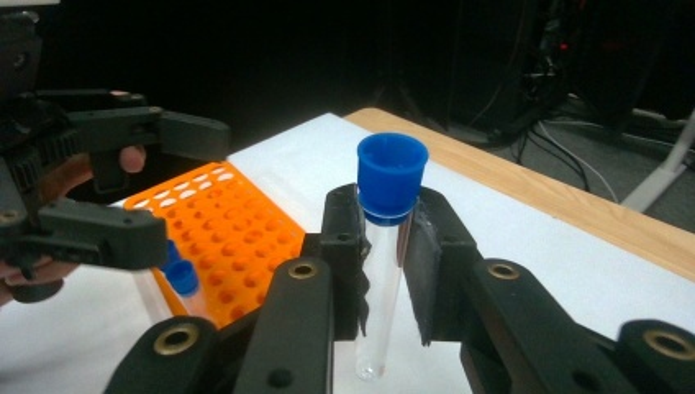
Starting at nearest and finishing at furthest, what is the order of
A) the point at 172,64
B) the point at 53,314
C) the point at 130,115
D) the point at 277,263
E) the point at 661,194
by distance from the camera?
the point at 130,115 → the point at 277,263 → the point at 53,314 → the point at 172,64 → the point at 661,194

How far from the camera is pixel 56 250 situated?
0.123 metres

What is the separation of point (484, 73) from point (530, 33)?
0.202 meters

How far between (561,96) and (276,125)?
1.502 meters

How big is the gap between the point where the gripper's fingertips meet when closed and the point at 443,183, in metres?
0.350

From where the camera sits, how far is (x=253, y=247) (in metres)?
0.315

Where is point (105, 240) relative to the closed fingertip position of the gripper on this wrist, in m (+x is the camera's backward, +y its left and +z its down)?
(-0.012, 0.094, 0.009)

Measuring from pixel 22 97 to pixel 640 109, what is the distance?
225.7 centimetres

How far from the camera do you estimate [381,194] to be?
0.070 metres

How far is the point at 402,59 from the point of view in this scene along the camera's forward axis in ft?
5.087

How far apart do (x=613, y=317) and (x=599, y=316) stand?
0.034 feet

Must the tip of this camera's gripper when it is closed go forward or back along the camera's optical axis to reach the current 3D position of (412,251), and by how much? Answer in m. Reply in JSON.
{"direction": "back", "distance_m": 0.026}

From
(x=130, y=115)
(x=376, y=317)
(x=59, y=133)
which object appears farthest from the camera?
(x=130, y=115)

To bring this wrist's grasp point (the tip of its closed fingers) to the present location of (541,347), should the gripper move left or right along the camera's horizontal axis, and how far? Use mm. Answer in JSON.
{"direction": "right", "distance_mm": 18}

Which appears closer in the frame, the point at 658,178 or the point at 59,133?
the point at 59,133

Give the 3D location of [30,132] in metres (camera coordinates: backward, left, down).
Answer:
(-0.161, 0.144, -0.029)

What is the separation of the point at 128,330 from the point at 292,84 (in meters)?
1.100

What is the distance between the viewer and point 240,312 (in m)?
0.262

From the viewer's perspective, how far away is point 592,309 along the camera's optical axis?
0.958 feet

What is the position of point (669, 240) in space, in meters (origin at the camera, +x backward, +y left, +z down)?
(-0.367, -0.335, 0.046)

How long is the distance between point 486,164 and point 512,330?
485 millimetres

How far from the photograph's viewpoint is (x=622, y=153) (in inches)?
60.69

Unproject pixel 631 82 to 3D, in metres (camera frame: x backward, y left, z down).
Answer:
(-1.323, -1.067, -0.424)

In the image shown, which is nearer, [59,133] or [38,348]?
[59,133]

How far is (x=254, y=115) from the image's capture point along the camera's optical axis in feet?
3.894

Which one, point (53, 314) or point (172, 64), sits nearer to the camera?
point (53, 314)

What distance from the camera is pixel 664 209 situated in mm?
1244
